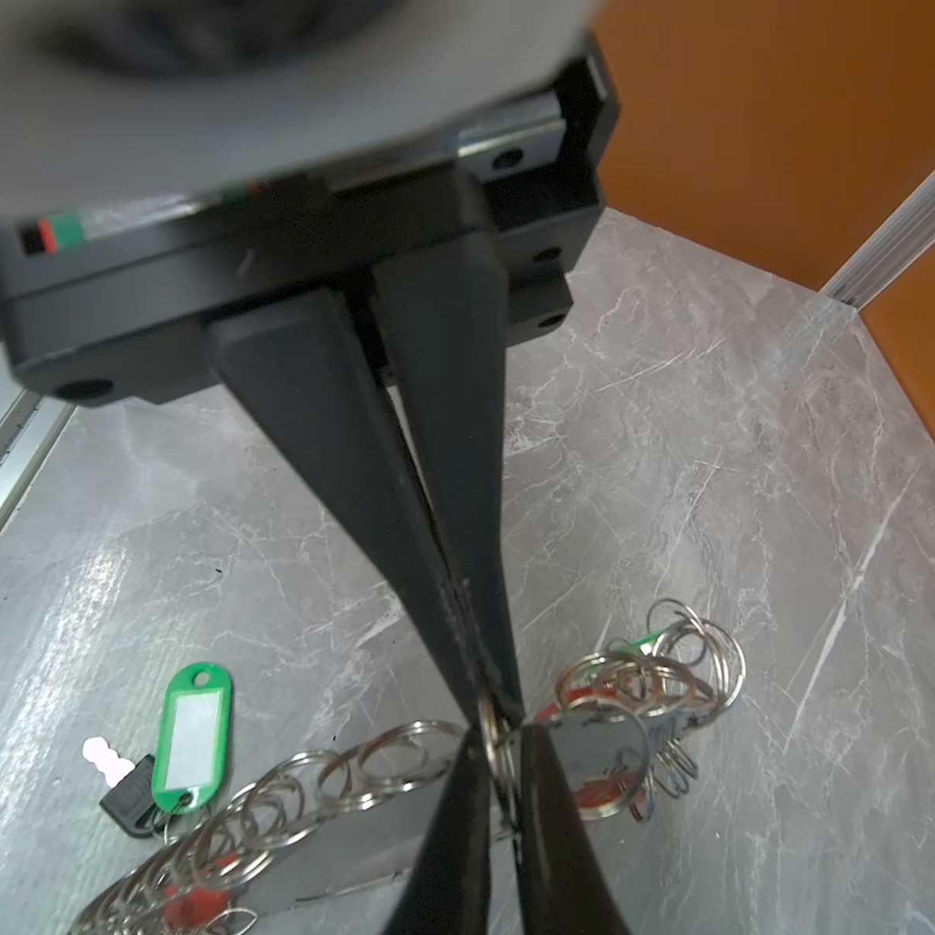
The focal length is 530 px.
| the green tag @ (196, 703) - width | 2.4 centimetres. |
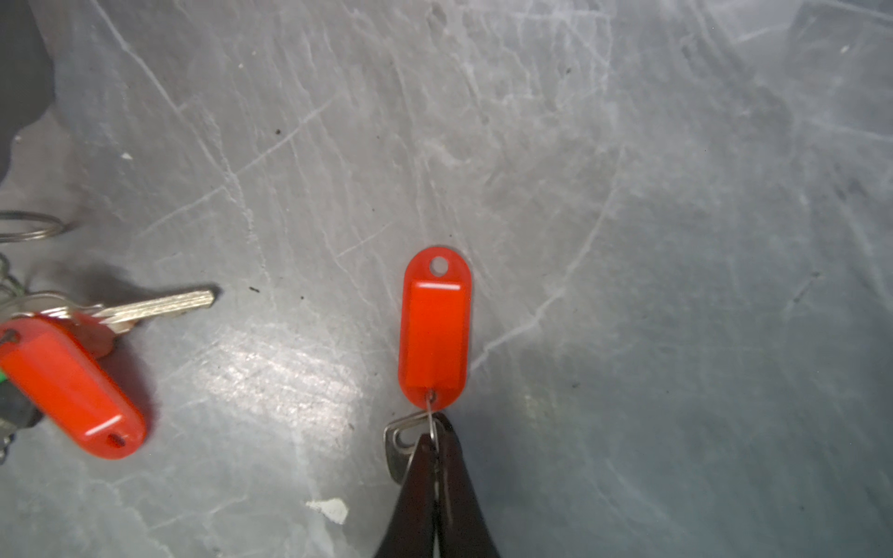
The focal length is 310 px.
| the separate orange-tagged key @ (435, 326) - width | 2.2 centimetres. |
